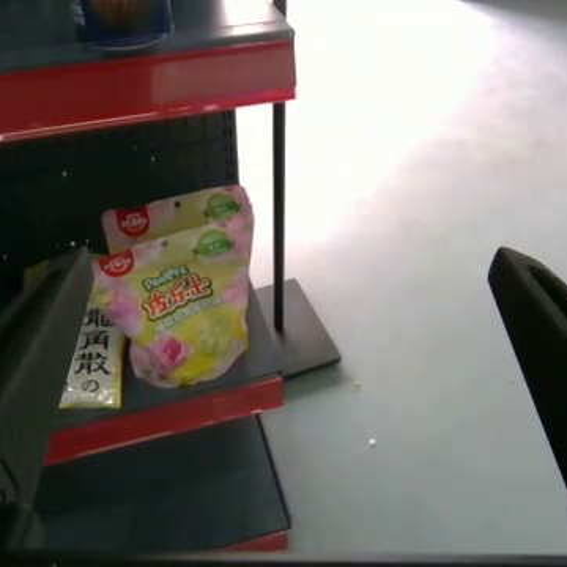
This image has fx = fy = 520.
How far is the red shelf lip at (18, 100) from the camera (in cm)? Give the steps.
Physical span ≈ 3.9 cm
Edges: (15, 73), (23, 137)
Apparent span = √((23 - 15)² + (137 - 73)²) = 64 px
Distance = focal length × physical span / apparent span = 520 × 3.9 / 64 = 31.7 cm
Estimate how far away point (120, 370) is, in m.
0.664
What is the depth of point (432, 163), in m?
1.930
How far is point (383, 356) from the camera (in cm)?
137.7
